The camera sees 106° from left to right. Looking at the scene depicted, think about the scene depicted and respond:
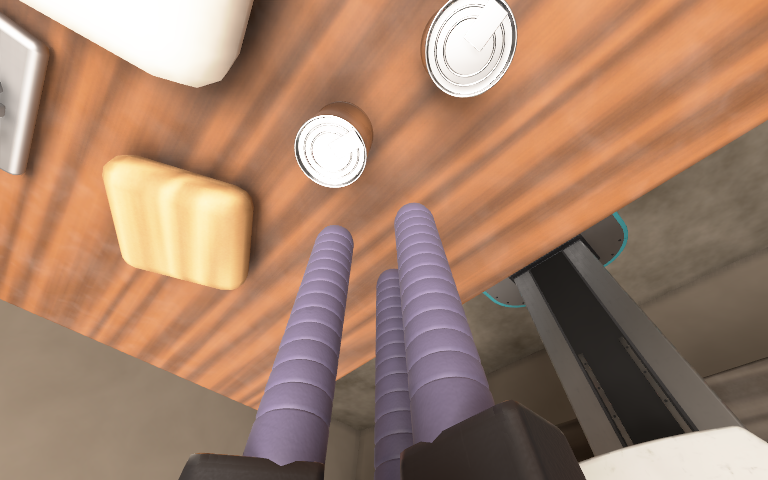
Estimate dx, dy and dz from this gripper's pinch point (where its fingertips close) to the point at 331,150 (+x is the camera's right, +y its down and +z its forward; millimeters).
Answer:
(-40, -72, 91)

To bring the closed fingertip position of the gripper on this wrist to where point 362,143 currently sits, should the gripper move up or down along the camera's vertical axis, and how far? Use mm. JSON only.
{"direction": "up", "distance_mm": 75}

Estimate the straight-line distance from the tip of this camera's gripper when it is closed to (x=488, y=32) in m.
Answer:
0.15

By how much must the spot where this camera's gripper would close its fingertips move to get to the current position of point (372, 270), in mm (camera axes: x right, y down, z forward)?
(-13, 38, 232)

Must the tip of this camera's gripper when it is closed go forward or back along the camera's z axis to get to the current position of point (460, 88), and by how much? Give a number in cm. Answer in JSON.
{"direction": "forward", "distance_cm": 6.1}

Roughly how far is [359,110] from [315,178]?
75mm

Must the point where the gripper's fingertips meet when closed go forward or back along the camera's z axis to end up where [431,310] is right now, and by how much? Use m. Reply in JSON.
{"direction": "back", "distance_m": 0.069}

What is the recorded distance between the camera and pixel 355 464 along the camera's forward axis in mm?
2207

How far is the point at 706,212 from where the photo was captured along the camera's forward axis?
1.16 metres

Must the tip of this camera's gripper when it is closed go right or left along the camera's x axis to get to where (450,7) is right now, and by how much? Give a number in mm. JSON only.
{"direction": "right", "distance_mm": 42}

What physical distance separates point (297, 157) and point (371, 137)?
73 millimetres

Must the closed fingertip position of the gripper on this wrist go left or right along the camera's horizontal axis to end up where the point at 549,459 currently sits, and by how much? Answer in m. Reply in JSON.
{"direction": "right", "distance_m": 0.024}

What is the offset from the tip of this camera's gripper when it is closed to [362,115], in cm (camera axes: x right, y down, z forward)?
(-1.7, -11.0, 11.6)

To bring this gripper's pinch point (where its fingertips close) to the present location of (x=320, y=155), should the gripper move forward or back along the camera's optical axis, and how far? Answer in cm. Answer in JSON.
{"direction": "forward", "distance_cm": 9.4}

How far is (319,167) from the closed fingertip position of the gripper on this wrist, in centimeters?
12.7

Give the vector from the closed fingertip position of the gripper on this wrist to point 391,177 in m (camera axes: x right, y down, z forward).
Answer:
(0.009, -0.065, 0.160)

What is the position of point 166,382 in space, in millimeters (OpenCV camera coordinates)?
(-1270, 832, 1710)

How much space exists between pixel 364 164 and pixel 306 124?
52 millimetres

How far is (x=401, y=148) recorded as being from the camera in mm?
284

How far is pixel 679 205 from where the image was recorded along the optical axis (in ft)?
3.77
